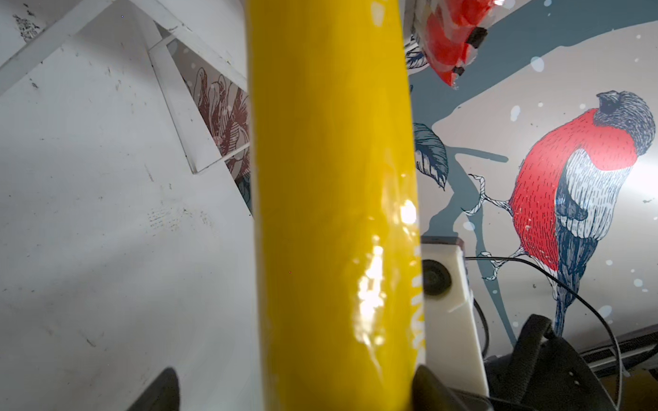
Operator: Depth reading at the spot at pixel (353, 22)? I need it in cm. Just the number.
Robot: 6.8
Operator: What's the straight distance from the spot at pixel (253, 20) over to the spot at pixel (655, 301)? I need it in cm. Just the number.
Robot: 84.6
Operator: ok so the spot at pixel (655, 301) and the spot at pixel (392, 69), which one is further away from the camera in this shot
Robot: spot at pixel (655, 301)
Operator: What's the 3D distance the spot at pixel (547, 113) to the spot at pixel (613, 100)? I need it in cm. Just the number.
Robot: 9.3
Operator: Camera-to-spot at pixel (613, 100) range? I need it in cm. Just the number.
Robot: 56.4
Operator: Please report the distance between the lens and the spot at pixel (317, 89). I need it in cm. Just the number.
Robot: 6.8
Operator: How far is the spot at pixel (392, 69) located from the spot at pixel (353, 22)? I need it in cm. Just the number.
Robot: 1.4
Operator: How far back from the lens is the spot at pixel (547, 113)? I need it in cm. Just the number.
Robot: 57.6
